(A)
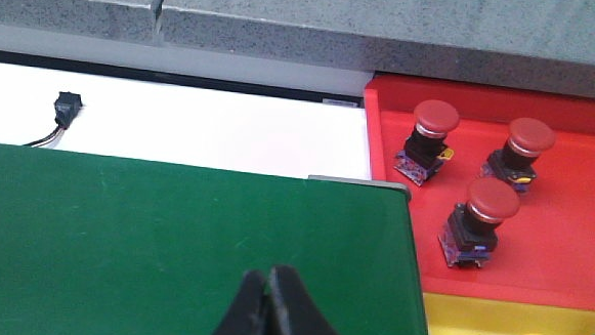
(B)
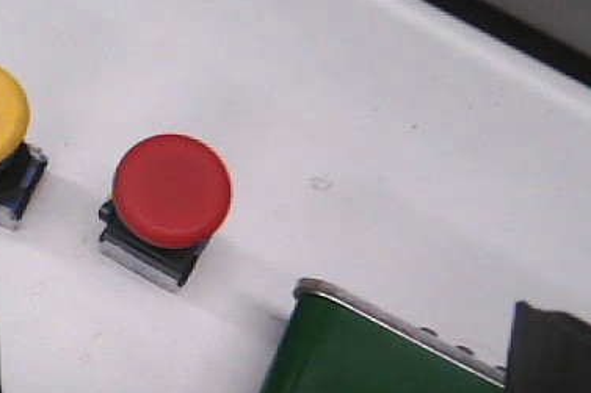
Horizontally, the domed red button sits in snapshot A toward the right.
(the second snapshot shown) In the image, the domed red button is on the left.
